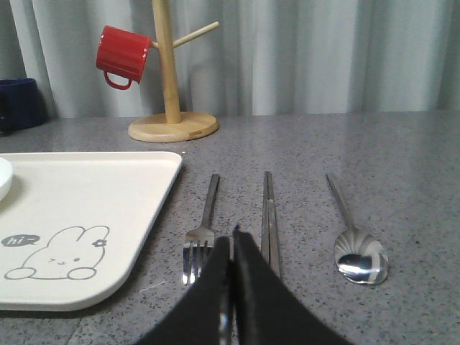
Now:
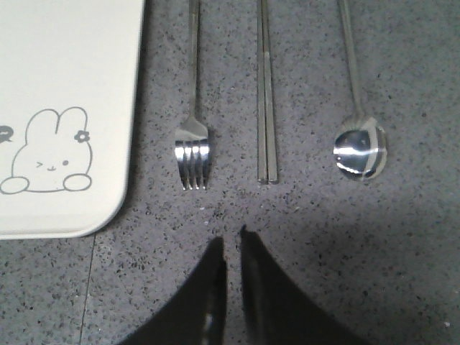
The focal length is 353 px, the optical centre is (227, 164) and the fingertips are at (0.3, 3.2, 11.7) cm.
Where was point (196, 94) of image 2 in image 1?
[208, 218]
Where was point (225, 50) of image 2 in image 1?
[236, 200]
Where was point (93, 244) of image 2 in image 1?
[76, 325]
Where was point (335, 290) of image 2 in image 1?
out of view
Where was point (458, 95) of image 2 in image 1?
[446, 232]
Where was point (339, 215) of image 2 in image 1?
[348, 313]
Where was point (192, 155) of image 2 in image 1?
[198, 251]
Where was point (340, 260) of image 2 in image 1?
out of view
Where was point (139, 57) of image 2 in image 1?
[164, 198]
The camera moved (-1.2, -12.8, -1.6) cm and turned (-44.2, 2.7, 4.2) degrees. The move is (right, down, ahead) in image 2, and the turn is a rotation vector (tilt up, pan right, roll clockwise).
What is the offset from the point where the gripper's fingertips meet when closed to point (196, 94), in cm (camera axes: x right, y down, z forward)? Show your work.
Match in image 1: (208, 218)
Lens distortion: small
Without the rotation = (208, 218) rotated by (44.2, -2.7, -4.2) degrees = (177, -85)
Shift in y = -85 - 94 = -179 px
Pixels from centre = -85 - 164 = -249 px
Depth = (focal length × move down - pixels from centre × move ahead) / shift = (353 × (-12.8) - (-249) × (-1.6)) / (-179) = (-4518.4 - 398.4) / (-179) = -4916.8 / (-179) = 27.5 cm
Right of the camera = (x - centre x) × depth / focal length = (196 - 227) × 27.5 / 353 = -2.4 cm
Down from the camera = (y - centre y) × depth / focal length = (94 - 164) × 27.5 / 353 = -5.5 cm
From the fingertips = (right, down, depth) - fingertips = (-2.4, -5.5, 27.5) - (0.3, 3.2, 11.7) = (-2.7, -8.7, 15.8) cm
Between the fingers? no
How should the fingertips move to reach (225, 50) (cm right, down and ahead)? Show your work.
Match in image 1: (236, 200)
Lens distortion: small
Without the rotation = (236, 200) rotated by (44.2, -2.7, -4.2) degrees = (210, -116)
Shift in y = -116 - 50 = -166 px
Pixels from centre = -116 - 164 = -280 px
Depth = (focal length × move down - pixels from centre × move ahead) / shift = (353 × (-12.8) - (-280) × (-1.6)) / (-166) = (-4518.4 - 448) / (-166) = -4966.4 / (-166) = 29.9 cm
Right of the camera = (x - centre x) × depth / focal length = (225 - 227) × 29.9 / 353 = -0.2 cm
Down from the camera = (y - centre y) × depth / focal length = (50 - 164) × 29.9 / 353 = -9.7 cm
From the fingertips = (right, down, depth) - fingertips = (-0.2, -9.7, 29.9) - (0.3, 3.2, 11.7) = (-0.5, -12.9, 18.2) cm
Between the fingers? no
